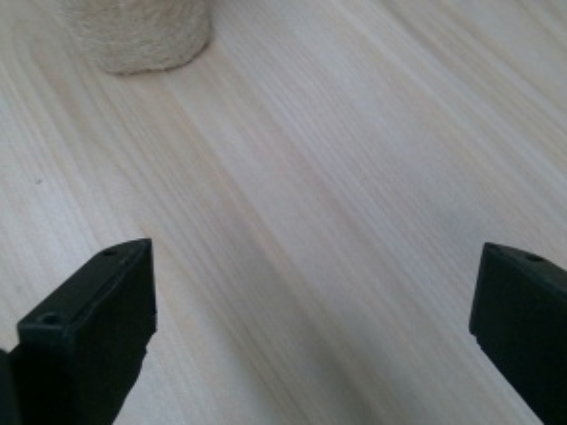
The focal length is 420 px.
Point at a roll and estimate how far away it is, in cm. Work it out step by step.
Position in the image: (137, 33)
Endpoints: (77, 37), (210, 37)
Size in pixels = 210 − 77 = 133 px
Physical size ≈ 5.1 cm
Distance from the camera = focal length × physical size ÷ size in pixels = 420 × 5.1 ÷ 133 = 16.1 cm
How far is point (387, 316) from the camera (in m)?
0.147
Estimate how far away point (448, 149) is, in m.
0.161
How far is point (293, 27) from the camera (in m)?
0.178
